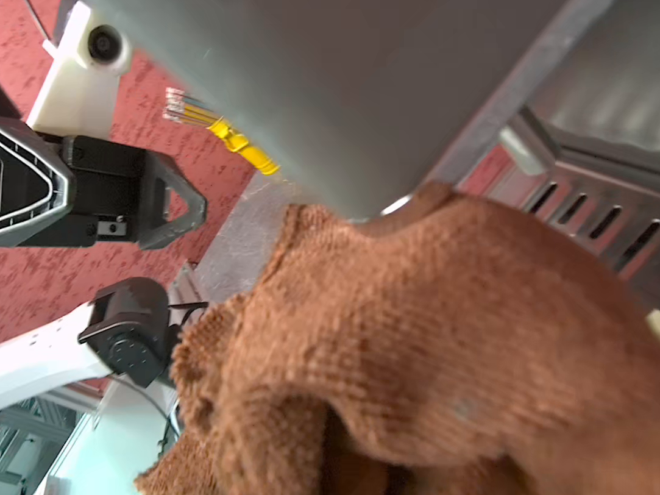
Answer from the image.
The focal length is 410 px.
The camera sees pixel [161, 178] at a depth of 26.9 centimeters.
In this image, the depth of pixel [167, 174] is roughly 26.4 centimeters.
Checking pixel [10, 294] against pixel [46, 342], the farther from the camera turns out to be pixel [10, 294].
